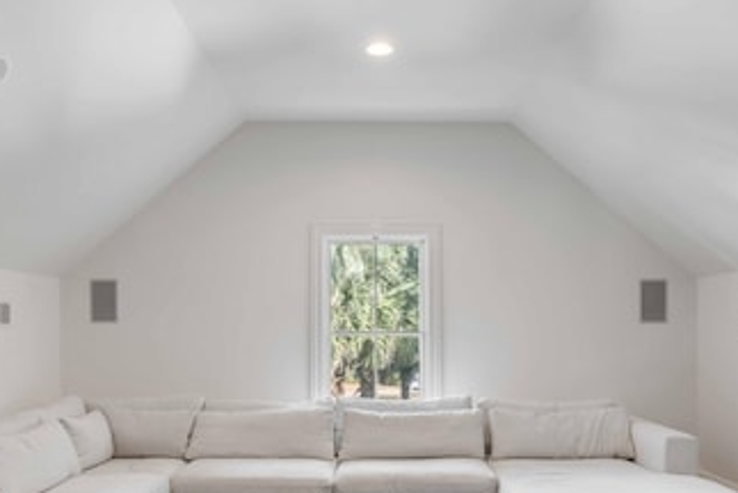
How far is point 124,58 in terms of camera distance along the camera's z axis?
350cm

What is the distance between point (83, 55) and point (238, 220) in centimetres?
221

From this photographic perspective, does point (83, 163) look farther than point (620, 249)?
No

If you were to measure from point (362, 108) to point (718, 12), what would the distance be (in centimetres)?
265

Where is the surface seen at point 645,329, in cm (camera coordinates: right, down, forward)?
(208, 64, 525)

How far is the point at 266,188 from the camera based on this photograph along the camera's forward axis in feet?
17.7

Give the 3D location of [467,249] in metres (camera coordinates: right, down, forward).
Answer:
(0.74, 0.04, 5.32)

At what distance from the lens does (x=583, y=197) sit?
5354 millimetres

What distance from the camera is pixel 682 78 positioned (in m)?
3.27

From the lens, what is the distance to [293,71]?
14.2 feet

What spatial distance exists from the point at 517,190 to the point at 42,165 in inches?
127

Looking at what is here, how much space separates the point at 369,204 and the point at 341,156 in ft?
1.34

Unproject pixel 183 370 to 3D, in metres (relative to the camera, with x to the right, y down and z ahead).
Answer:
(-1.37, 0.93, 5.23)

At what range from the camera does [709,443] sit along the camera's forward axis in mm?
5011

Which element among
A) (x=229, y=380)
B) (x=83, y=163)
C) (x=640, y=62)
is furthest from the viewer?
(x=229, y=380)

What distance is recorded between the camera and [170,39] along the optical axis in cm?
365

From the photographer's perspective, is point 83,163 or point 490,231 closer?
point 83,163

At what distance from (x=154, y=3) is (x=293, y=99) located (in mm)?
1619

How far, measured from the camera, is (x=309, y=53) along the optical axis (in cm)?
404

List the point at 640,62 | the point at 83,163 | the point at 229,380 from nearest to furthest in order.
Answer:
the point at 640,62 → the point at 83,163 → the point at 229,380

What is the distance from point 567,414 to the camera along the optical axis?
4.55 m

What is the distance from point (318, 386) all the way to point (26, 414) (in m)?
1.96
